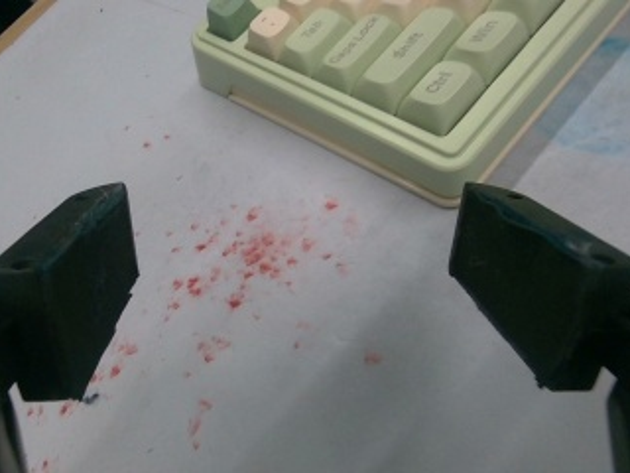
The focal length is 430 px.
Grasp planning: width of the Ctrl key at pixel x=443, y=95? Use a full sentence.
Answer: A grasp on the Ctrl key at pixel x=443, y=95 requires a jaw opening of about 2.2 cm.
